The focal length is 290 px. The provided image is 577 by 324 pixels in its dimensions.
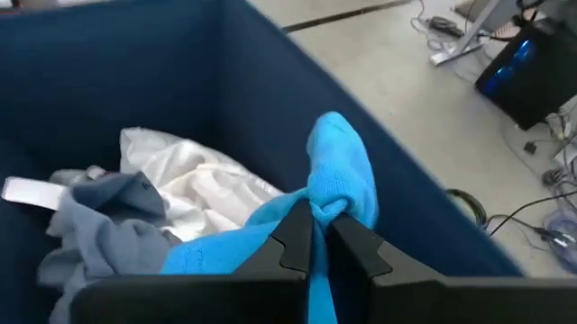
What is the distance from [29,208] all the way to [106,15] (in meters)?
0.190

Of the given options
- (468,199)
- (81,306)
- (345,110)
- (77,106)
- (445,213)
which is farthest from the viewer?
(468,199)

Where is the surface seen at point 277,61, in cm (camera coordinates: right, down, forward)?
(-1.2, -9.8, 27.8)

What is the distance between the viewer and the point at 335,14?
2.225 meters

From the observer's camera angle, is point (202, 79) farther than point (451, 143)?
No

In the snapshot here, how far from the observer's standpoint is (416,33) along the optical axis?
2.294 meters

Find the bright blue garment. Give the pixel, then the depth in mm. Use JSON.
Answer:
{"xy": [317, 209], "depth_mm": 99}

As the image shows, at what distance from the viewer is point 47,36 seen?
0.244 m

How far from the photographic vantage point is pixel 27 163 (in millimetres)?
294

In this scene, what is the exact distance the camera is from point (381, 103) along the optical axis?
174.2 centimetres

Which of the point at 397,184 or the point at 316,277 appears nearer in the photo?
the point at 316,277

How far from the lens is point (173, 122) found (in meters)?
0.378

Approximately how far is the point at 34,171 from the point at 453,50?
2.503 meters

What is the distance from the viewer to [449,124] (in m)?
1.752

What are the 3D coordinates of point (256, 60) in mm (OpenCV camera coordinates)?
(-34, -106, 300)

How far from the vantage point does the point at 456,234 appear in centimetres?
19.6

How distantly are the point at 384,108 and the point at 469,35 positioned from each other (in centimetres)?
97.3

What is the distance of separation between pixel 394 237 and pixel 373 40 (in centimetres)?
218.2
